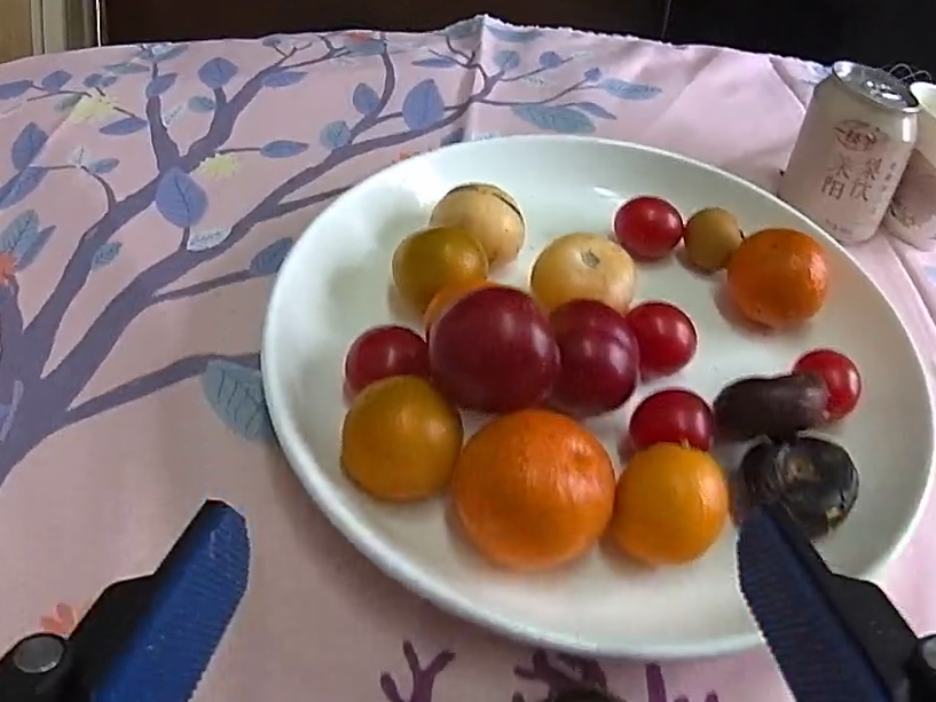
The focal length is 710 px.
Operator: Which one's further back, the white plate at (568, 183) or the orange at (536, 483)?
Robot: I'd go with the white plate.
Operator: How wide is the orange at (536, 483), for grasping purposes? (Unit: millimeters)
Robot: I'd put it at 45 mm.
